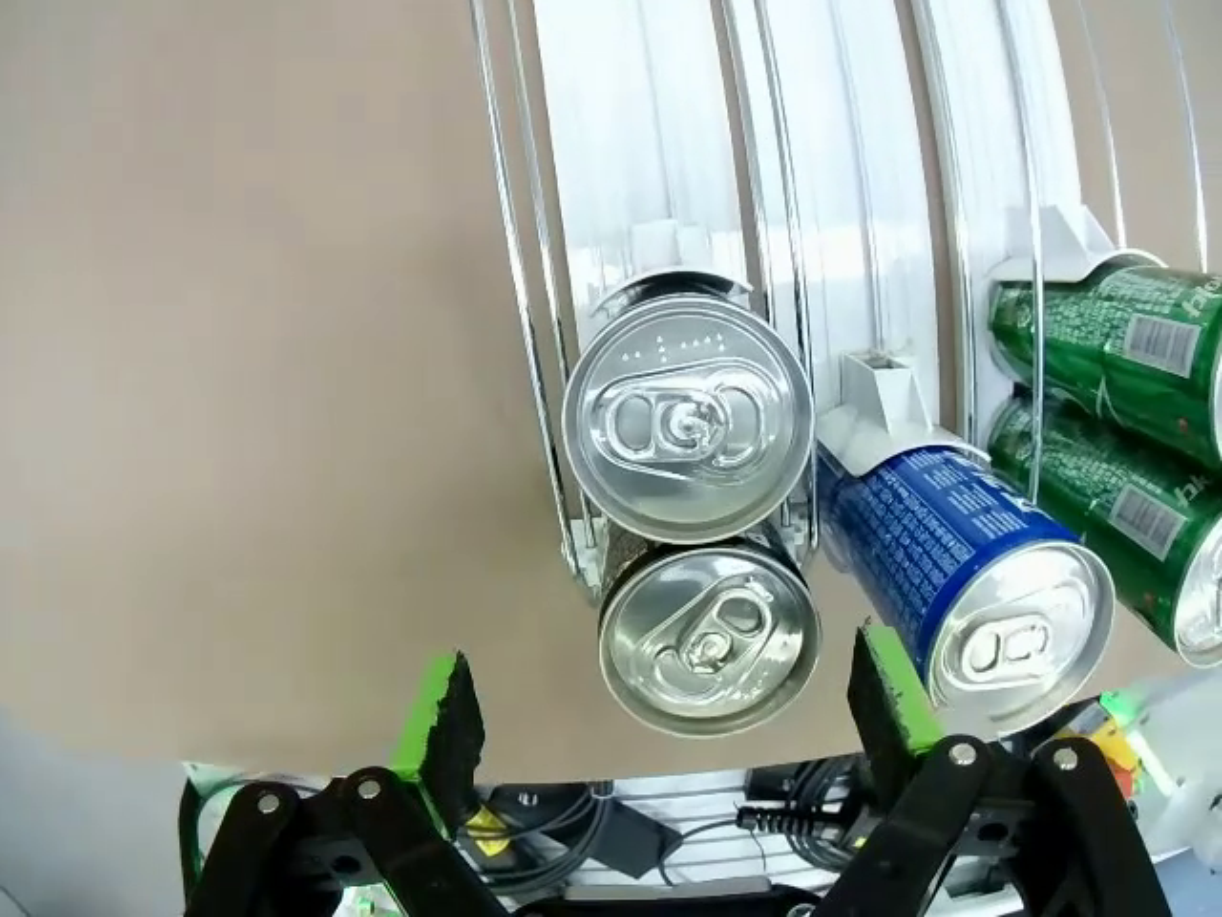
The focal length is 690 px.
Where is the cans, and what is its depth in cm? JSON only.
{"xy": [688, 423], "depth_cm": 13.9}
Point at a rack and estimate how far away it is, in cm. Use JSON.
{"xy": [631, 115], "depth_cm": 22.5}
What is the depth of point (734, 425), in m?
0.139
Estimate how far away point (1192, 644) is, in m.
0.139
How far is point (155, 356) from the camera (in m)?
0.263
